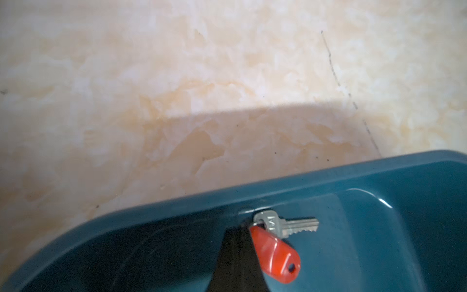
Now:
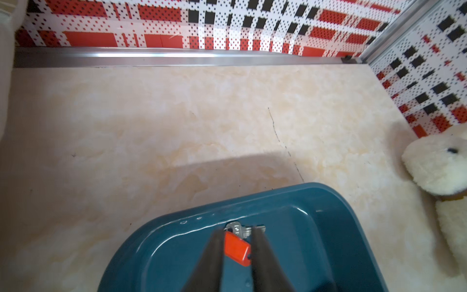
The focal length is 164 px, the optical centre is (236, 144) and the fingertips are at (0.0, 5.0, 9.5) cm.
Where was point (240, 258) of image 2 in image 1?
[278, 270]
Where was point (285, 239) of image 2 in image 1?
[349, 240]
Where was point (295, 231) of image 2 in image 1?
[366, 228]
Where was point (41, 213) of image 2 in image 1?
out of view
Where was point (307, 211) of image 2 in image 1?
[388, 198]
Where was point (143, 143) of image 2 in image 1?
[119, 78]
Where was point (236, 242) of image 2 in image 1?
[271, 245]
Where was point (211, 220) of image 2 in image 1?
[228, 208]
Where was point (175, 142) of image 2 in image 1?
[170, 79]
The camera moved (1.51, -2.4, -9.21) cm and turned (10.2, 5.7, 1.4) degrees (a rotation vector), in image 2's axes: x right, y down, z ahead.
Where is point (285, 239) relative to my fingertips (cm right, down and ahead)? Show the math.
Match in image 1: (349, 240)
Lens distortion: small
Without the rotation = (349, 240) rotated by (-10.2, -5.7, -1.4) degrees = (341, 273)
Disparity in x = 341 - 285 = 56 px
Pixels from centre = 341 - 236 = 105 px
Depth = (focal length * move right - pixels from centre * move ahead) / disparity = (164 * 1.51 - 105 * (-9.21)) / 56 = (247.64 - (-967.05)) / 56 = 1214.69 / 56 = 21.7 cm
Right of the camera ≈ 6.5 cm
Down from the camera ≈ 11.7 cm
Offset = (right, down, depth) - fingertips = (6.5, 11.7, 21.7) - (0.0, 5.0, 9.5) = (6.5, 6.7, 12.2) cm
If I closed now, would that point be between the fingertips? no
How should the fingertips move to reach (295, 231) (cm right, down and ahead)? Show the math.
Match in image 1: (366, 228)
Lens distortion: small
Without the rotation = (366, 228) rotated by (-10.2, -5.7, -1.4) degrees = (356, 257)
Disparity in x = 356 - 295 = 61 px
Pixels from centre = 356 - 236 = 120 px
Depth = (focal length * move right - pixels from centre * move ahead) / disparity = (164 * 1.51 - 120 * (-9.21)) / 61 = (247.64 - (-1105.2)) / 61 = 1352.84 / 61 = 22.2 cm
Right of the camera ≈ 8.1 cm
Down from the camera ≈ 11.1 cm
Offset = (right, down, depth) - fingertips = (8.1, 11.1, 22.2) - (0.0, 5.0, 9.5) = (8.1, 6.1, 12.7) cm
If I closed now, would that point be between the fingertips? no
